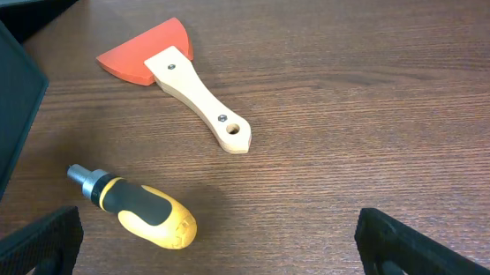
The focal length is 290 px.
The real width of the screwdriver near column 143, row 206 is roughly 2.5 centimetres.
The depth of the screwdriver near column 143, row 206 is 17.4 centimetres.
